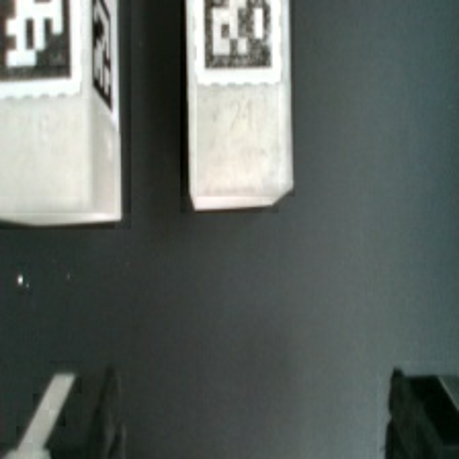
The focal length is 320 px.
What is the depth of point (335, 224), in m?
0.128
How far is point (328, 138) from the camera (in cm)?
12.8
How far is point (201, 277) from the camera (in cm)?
12.3
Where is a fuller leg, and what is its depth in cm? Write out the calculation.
Pixel: (242, 103)
Endpoints: (188, 105), (290, 104)
Size in the image = sqrt((290 - 188)^2 + (105 - 104)^2) = 102 px
Actual size ≈ 3.0 cm
Depth = focal length * actual size / size in the image = 320 * 3.0 / 102 = 9.4 cm
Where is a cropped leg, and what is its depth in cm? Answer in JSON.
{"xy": [58, 123], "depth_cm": 9.0}
